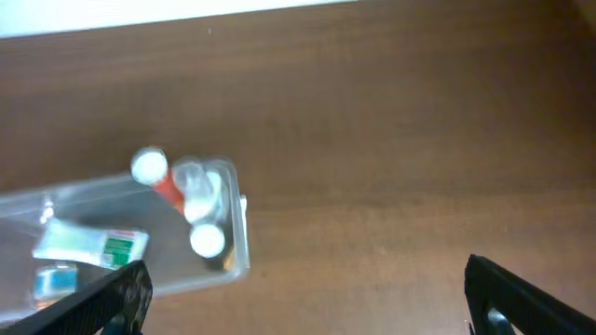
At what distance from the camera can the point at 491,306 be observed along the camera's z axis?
0.078 m

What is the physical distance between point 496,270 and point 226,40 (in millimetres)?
581

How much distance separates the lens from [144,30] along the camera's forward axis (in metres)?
0.588

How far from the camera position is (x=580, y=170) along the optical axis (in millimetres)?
418

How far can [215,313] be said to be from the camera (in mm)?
367

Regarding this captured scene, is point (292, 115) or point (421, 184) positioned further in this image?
point (292, 115)

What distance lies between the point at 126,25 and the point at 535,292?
0.726 metres

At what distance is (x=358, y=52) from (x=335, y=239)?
33.2cm

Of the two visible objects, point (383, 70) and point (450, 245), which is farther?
point (383, 70)

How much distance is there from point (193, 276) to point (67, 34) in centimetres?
55.7

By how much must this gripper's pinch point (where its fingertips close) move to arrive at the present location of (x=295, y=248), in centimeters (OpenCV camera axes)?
(0.1, 7.3, 30.0)

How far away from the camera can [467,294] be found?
89 mm

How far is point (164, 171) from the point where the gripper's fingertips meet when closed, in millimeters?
242

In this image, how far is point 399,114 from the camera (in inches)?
18.64

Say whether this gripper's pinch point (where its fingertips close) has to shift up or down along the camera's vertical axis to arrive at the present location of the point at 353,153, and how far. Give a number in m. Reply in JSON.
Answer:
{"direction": "up", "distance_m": 0.055}

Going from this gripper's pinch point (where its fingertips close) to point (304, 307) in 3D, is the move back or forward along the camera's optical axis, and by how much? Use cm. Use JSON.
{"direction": "forward", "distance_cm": 27.0}

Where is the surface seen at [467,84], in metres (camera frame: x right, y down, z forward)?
(0.283, -0.135, 0.492)

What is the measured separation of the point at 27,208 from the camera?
0.370 m

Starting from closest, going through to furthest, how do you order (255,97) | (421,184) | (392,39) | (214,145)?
(421,184) < (214,145) < (255,97) < (392,39)

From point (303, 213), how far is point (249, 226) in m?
0.075

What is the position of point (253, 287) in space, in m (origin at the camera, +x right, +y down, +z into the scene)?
(-0.052, 0.151, 0.378)

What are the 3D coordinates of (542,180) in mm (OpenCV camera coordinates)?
(344, 19, 416)

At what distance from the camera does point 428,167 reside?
0.433 m

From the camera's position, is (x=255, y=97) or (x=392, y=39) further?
(x=392, y=39)

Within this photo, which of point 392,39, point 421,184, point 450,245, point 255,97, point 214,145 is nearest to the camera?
point 450,245

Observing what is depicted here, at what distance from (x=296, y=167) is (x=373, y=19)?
338mm

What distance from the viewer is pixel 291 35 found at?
0.559 metres
